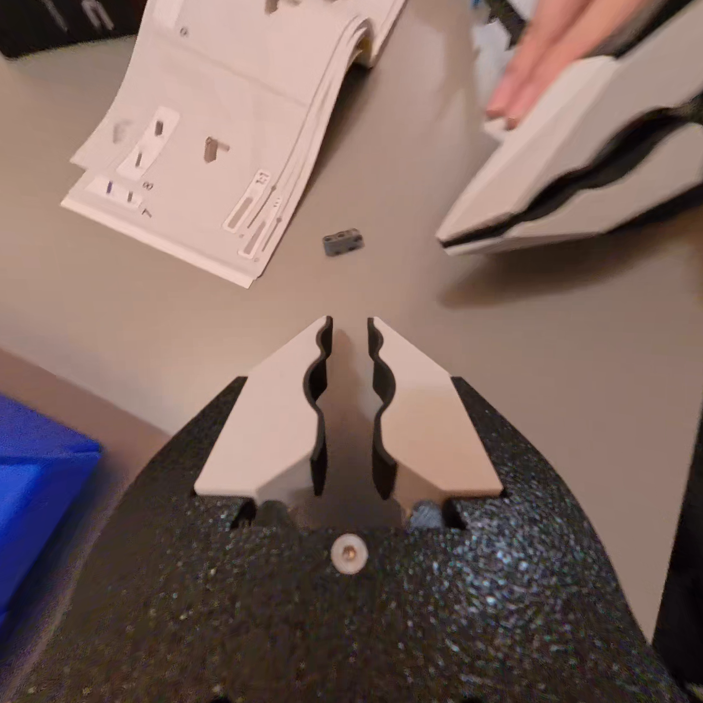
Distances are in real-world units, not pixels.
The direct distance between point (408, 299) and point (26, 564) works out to 20.3 cm.
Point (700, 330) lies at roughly 17.9 cm from the camera.
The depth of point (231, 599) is 4.5 cm.
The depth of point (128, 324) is 16.4 cm.
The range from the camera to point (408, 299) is 17.6 cm.
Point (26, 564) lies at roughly 11.2 cm from the camera.
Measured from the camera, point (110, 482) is 14.7 cm away.
